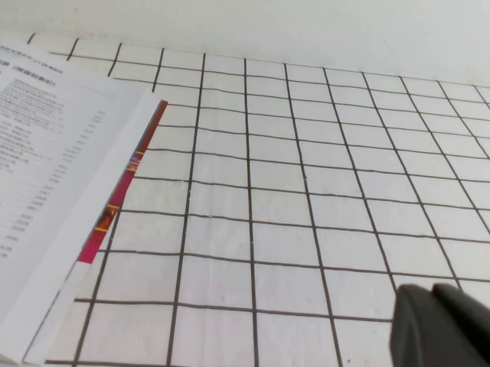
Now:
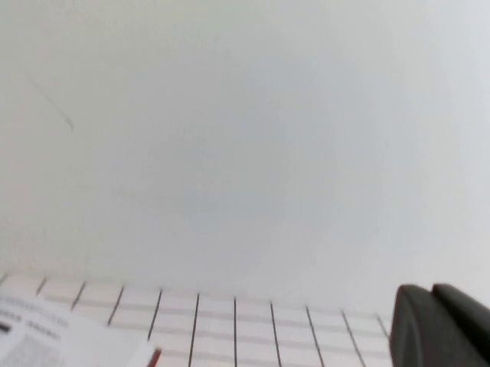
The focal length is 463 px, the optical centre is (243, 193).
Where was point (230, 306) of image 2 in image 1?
[239, 64]
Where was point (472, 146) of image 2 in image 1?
out of view
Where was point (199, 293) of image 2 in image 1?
[205, 53]
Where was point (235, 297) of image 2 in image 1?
[245, 57]
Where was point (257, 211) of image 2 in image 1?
out of view
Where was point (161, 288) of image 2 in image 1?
[163, 46]
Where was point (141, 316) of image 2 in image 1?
[143, 71]
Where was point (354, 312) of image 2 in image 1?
[375, 72]
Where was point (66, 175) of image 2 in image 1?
out of view
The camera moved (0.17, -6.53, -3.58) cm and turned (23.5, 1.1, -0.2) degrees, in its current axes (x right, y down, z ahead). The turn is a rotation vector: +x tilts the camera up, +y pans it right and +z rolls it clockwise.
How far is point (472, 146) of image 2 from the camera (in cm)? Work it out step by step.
Match in image 1: out of view, so can't triangulate
Estimated depth ≈ 54.2 cm
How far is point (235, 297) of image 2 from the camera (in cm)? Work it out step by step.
Match in image 1: (245, 57)
Lens distortion: small
Without the rotation = (245, 57) rotated by (-23.5, -1.1, 0.2) degrees = (236, 251)
Disparity in y = 251 - 297 = -46 px
Pixels from centre = 251 - 193 = 58 px
Depth = (focal length × move down - pixels from centre × move ahead) / disparity = (463 × (-6.53) - 58 × (-3.58)) / (-46) = (-3023.39 - (-207.64)) / (-46) = -2815.75 / (-46) = 61.2 cm
